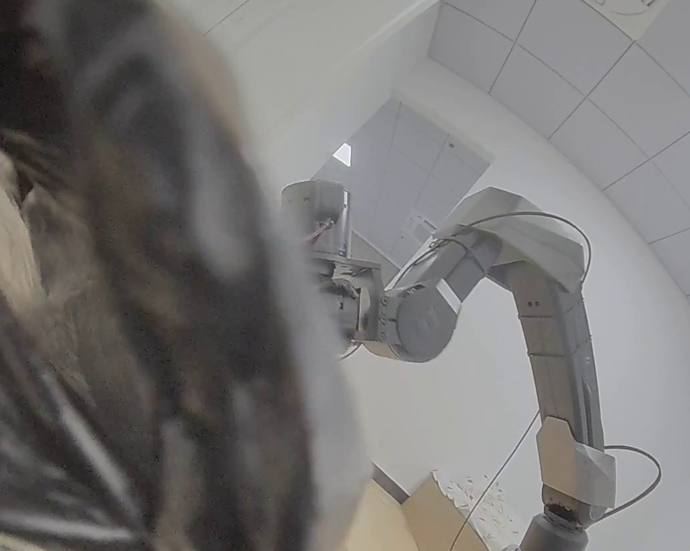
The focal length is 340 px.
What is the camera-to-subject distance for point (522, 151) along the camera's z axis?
2.711 meters

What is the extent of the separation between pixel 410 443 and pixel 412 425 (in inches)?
4.93

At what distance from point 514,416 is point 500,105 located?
243.0 cm

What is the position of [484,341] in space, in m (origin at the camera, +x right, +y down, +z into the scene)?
(0.959, 0.409, 2.294)

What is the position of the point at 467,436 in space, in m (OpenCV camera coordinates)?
(0.878, 1.043, 2.166)

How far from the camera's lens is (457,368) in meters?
2.261

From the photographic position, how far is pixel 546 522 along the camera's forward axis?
1.157ft

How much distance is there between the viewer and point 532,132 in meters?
2.763

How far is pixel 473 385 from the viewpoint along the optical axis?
7.350 feet

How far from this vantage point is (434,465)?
6.962 ft

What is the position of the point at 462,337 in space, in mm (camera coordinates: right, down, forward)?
(794, 385, 2277)

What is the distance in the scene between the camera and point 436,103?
9.159ft

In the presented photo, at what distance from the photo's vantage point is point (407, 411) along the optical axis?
2.209m

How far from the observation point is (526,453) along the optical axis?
2071 millimetres

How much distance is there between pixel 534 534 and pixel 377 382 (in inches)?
75.91
